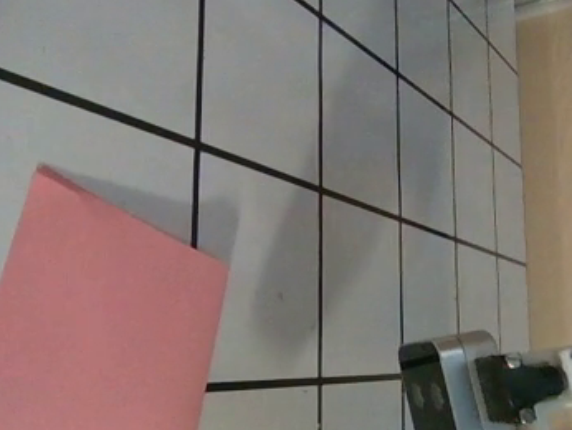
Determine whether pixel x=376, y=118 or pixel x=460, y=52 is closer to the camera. pixel x=376, y=118
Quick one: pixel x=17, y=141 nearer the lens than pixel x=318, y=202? yep
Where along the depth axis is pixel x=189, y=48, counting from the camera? 27.6 centimetres
